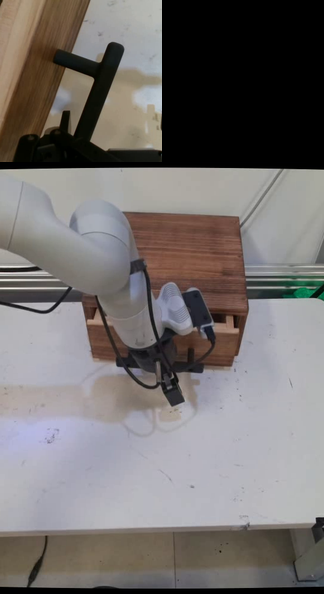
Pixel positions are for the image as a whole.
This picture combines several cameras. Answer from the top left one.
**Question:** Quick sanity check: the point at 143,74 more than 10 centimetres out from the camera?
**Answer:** Yes

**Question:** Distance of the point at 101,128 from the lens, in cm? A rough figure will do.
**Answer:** The camera is 24 centimetres from the point at 101,128.

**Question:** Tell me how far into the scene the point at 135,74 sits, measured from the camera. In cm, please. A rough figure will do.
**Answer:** About 24 centimetres from the camera.

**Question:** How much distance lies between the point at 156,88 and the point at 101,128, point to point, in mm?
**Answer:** My estimate is 76 millimetres.

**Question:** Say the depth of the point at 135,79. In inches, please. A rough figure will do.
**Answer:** Close to 9 inches.

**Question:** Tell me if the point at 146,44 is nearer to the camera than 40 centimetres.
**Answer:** Yes

